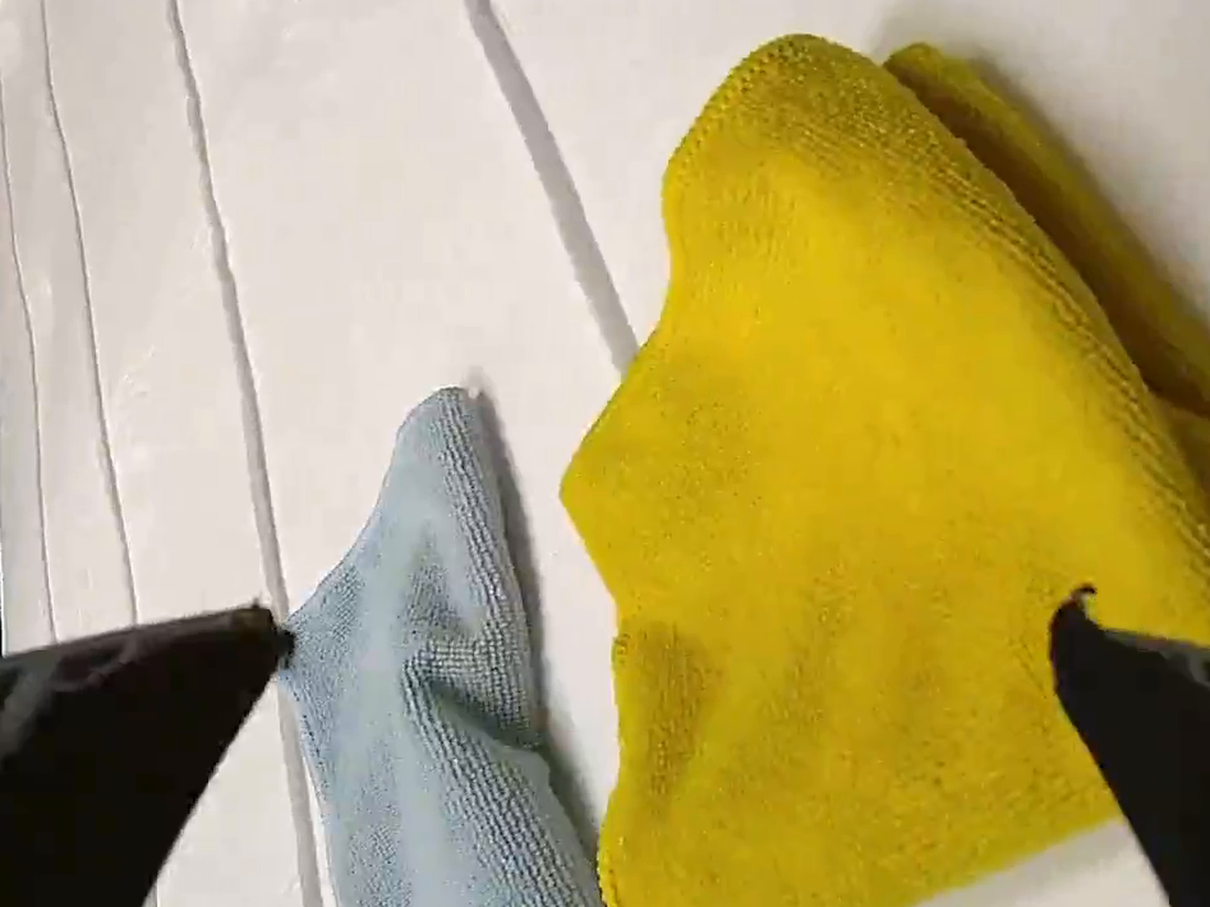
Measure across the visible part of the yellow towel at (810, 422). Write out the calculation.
Physical size: about 13.1 cm
Edge pixels: (667, 170), (1050, 844)
Apparent size = sqrt((1050 - 667)^2 + (844 - 170)^2) = 775 px
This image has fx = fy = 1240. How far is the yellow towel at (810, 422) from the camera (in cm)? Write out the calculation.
Distance = focal length * physical size / apparent size = 1240 * 13.1 / 775 = 21.0 cm
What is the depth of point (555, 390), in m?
0.34
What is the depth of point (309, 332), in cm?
52.2
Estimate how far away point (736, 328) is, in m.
0.25
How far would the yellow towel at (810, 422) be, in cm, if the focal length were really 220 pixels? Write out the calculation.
Distance = focal length * physical size / apparent size = 220 * 13.1 / 775 = 3.7 cm
